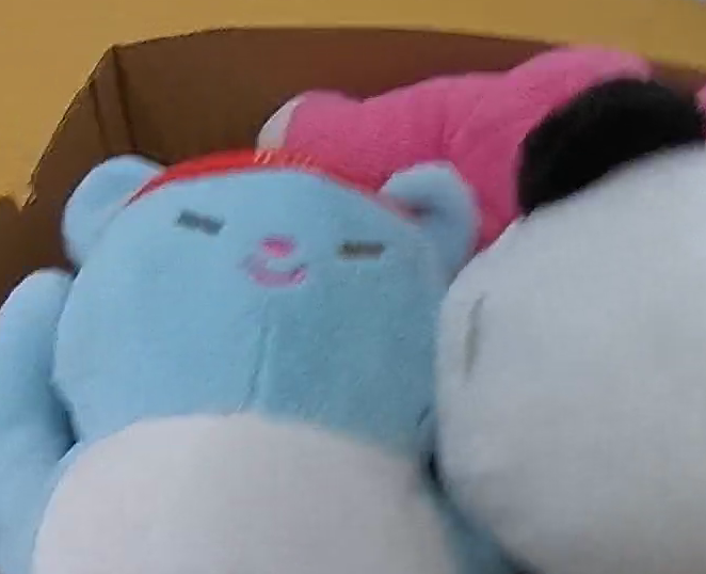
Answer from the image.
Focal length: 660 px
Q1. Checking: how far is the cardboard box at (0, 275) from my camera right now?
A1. roughly 20.6 centimeters

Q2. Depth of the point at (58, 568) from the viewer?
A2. roughly 12.4 centimeters

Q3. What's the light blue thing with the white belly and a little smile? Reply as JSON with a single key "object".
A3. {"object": "plush toy"}

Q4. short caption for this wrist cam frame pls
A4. Plush toys in a box

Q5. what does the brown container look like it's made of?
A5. It looks like it's made of cardboard.

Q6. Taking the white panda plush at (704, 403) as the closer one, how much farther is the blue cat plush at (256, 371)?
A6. roughly 2.8 centimeters

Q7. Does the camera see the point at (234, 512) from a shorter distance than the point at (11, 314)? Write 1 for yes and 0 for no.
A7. 1

